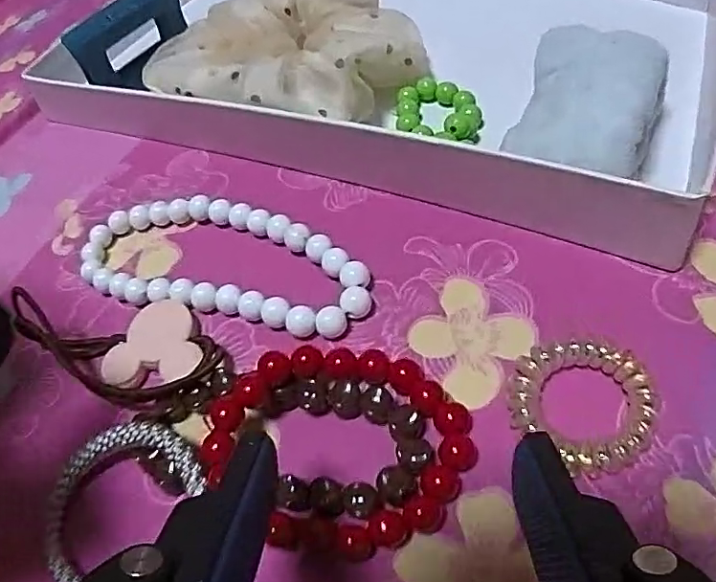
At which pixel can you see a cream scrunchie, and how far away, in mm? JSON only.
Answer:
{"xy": [302, 39], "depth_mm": 244}

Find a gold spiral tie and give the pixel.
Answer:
(584, 413)

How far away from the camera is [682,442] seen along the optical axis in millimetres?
138

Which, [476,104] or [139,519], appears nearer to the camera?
[139,519]

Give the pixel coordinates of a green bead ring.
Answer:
(438, 111)

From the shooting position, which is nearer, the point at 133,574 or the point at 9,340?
the point at 133,574

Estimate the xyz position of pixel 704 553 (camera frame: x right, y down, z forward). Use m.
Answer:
(0.086, 0.066, 0.118)

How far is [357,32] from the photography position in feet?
0.738

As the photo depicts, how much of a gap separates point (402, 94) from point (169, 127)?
103mm

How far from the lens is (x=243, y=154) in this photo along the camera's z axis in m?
0.238

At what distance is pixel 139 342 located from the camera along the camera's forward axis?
0.183 meters

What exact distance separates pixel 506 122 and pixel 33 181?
0.232 metres

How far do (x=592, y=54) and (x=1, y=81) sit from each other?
40.7 centimetres

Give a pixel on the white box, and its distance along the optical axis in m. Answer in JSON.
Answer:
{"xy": [377, 184], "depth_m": 0.210}

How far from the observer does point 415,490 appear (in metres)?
0.140

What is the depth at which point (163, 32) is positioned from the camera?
0.296 meters

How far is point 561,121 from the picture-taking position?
17.3cm

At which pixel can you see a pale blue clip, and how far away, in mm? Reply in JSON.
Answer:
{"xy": [597, 96], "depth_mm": 170}

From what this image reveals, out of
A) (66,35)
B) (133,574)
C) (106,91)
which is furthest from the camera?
(66,35)

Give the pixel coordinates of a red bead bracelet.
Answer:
(434, 413)

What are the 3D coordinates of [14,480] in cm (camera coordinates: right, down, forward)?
(-11.5, 6.2, 16.6)

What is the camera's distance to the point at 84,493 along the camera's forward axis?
0.159 meters

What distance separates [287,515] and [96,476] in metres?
0.067
